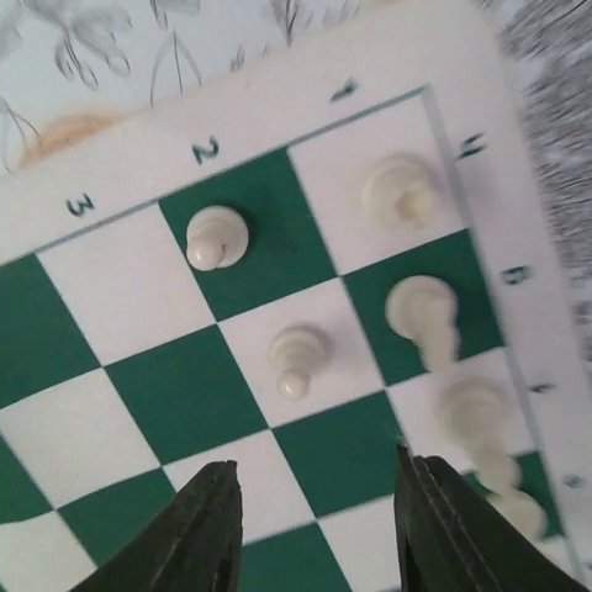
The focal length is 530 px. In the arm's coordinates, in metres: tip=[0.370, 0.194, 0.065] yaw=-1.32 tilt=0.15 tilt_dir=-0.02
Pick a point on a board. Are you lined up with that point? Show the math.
Board: at (30, 366)
Going straight down, the gripper lands at: (322, 358)
Offset right in the picture ≈ -0.085 m
Offset up in the picture ≈ -0.002 m
Picture right, in the arm's axes = (cos(yaw), sin(yaw)) = (cos(-1.32), sin(-1.32)) = (0.248, -0.969)
Picture up, in the arm's axes = (-sin(yaw), cos(yaw)) = (0.969, 0.248)
Move = offset right * picture right + offset up * picture up = -0.085 * (0.248, -0.969) + (-0.002) * (0.969, 0.248) = (-0.023, 0.082) m
Target = tip + move = (0.370, 0.194) + (-0.023, 0.082) = (0.347, 0.276) m
Length of the move = sqrt((-0.023)^2 + 0.082^2) = 0.085 m
Lined up (within 0.02 m)? 0.085 >= 0.02, so no
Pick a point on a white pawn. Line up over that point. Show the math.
White pawn: at (216, 233)
Going straight down, the gripper lands at: (322, 358)
Offset right in the picture ≈ -0.026 m
Offset up in the picture ≈ 0.038 m
Picture right, in the arm's axes = (cos(yaw), sin(yaw)) = (cos(-1.32), sin(-1.32)) = (0.248, -0.969)
Picture up, in the arm's axes = (-sin(yaw), cos(yaw)) = (0.969, 0.248)
Move = offset right * picture right + offset up * picture up = -0.026 * (0.248, -0.969) + 0.038 * (0.969, 0.248) = (0.030, 0.035) m
Target = tip + move = (0.370, 0.194) + (0.030, 0.035) = (0.400, 0.229) m
Length of the move = sqrt(0.030^2 + 0.035^2) = 0.046 m
Lined up to begin with (within 0.02 m)? 0.046 >= 0.02, so no
